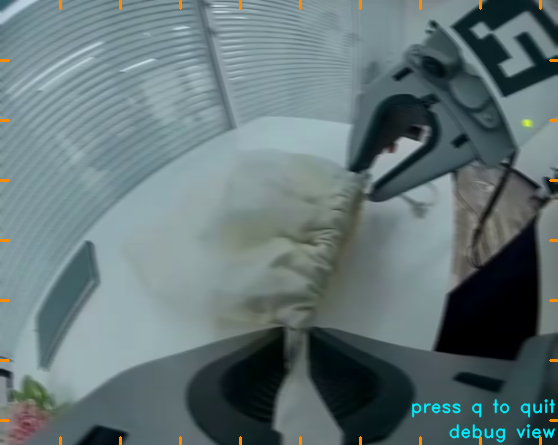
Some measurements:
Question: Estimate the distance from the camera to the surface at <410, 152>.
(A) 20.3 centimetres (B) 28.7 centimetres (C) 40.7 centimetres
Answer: B

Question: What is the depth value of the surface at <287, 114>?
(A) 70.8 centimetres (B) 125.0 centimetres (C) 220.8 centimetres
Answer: A

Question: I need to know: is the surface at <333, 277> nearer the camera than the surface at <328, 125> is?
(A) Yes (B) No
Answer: A

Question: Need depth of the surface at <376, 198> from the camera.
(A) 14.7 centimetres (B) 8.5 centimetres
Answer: A

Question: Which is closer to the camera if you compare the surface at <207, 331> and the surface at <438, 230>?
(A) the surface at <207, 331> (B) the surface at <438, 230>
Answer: A

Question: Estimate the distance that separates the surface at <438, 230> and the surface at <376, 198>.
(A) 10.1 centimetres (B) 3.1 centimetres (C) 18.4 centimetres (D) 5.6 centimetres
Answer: A

